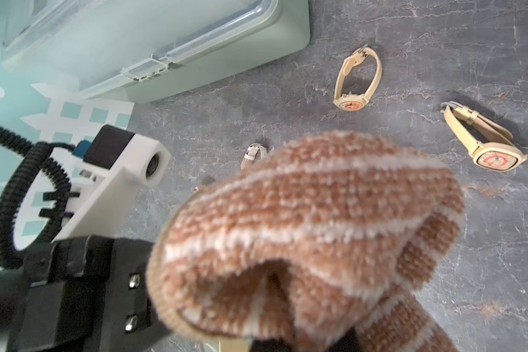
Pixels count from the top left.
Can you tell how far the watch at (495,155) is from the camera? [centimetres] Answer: 24.6 cm
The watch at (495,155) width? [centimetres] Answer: 3.6 cm
